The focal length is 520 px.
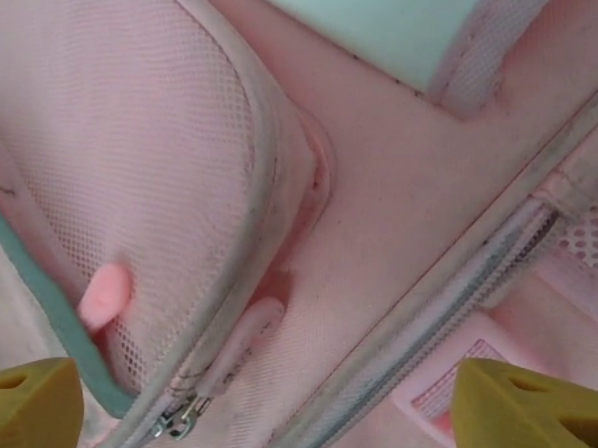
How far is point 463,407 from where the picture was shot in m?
0.094

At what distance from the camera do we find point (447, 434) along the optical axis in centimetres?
15.1

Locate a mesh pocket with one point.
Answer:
(109, 134)

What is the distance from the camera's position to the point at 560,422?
0.242ft

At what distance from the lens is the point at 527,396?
0.262ft

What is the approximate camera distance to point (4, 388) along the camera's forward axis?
78 millimetres

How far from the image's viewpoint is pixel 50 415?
0.270ft
